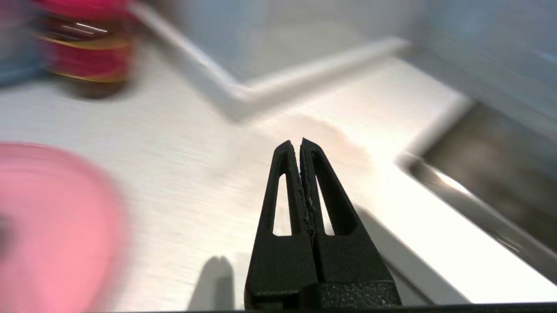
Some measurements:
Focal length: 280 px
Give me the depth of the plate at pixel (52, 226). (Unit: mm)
about 236 mm
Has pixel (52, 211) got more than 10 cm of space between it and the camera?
yes
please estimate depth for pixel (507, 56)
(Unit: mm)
about 645 mm
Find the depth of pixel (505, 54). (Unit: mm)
about 646 mm
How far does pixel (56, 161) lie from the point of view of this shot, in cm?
about 27.0 cm
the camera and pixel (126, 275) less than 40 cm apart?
yes
